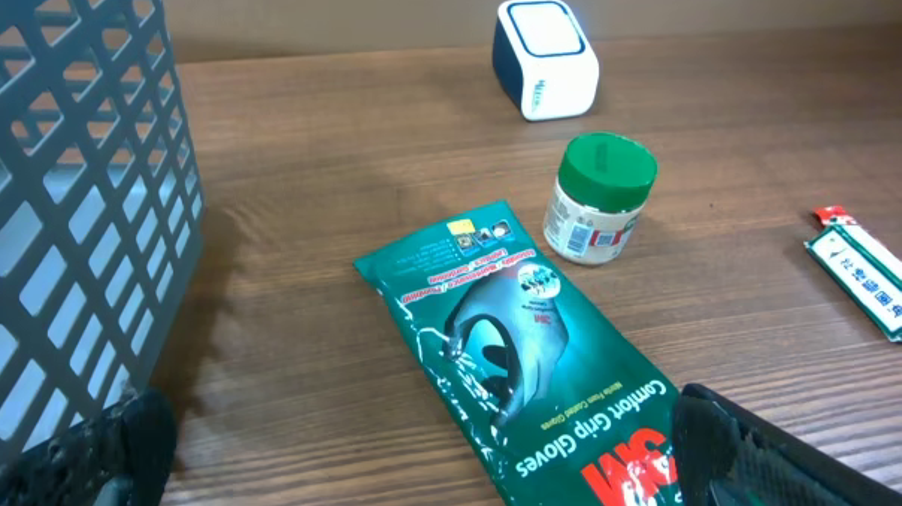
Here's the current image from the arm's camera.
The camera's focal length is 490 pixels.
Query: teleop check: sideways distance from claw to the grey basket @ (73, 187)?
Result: left 14.1 cm
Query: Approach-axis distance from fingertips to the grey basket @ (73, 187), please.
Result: 11.2 cm
